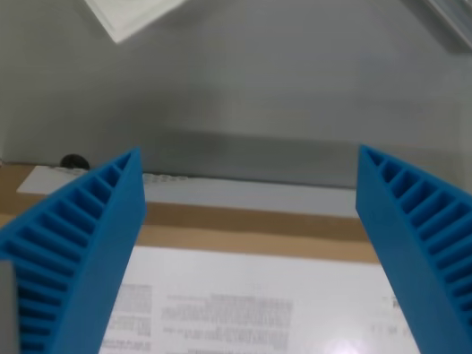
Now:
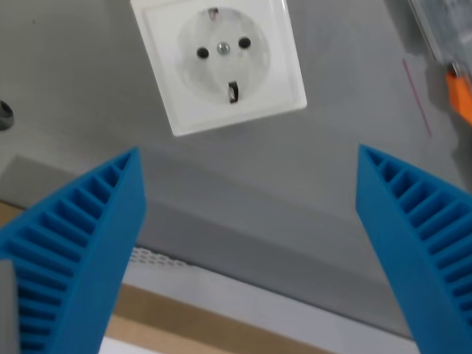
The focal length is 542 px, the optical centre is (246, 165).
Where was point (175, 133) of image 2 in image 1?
[115, 41]
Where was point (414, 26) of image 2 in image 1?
out of view
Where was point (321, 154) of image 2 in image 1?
[271, 33]
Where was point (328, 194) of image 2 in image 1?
[291, 70]
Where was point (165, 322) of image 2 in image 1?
[169, 219]
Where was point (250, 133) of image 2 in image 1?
[200, 33]
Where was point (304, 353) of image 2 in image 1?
[309, 219]
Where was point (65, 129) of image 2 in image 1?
[41, 81]
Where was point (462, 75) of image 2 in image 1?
out of view
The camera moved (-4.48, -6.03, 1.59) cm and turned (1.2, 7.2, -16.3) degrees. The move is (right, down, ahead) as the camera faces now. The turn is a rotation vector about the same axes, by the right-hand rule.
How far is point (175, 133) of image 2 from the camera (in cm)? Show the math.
In image 1: (115, 41)
Lens distortion: small
Without the rotation = (115, 41) rotated by (-1.2, -7.2, 16.3) degrees = (83, 6)
Disparity in y = 6 - 133 = -127 px
Pixels from centre = 6 - 165 = -159 px
Depth = (focal length * move down - pixels from centre * move ahead) / disparity = (542 * (-6.03) - (-159) * 1.59) / (-127) = (-3268.26 - (-252.81)) / (-127) = -3015.45 / (-127) = 23.7 cm
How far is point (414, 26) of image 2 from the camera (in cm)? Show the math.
In image 1: out of view, so can't triangulate
Estimated depth: about 26.3 cm
